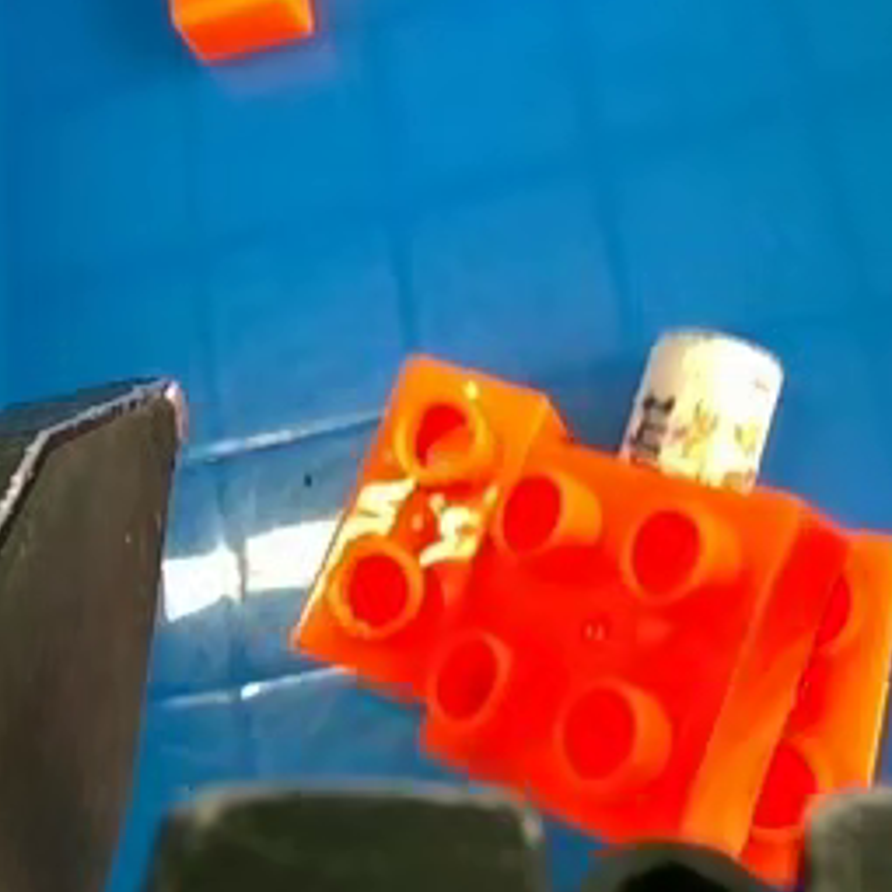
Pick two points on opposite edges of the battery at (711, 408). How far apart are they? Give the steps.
Actual span: about 1.4 cm
Edges: (641, 388), (773, 426)
Span in pixels = sqrt((773 - 641)^2 + (426 - 388)^2) = 137 px
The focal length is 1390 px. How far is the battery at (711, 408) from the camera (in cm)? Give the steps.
Depth = focal length * actual span / span in pixels = 1390 * 1.4 / 137 = 14.2 cm
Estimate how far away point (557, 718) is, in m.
0.12
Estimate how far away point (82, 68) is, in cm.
18.4
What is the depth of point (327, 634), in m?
0.13
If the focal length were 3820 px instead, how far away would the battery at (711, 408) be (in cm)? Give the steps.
Depth = focal length * actual span / span in pixels = 3820 * 1.4 / 137 = 39.0 cm
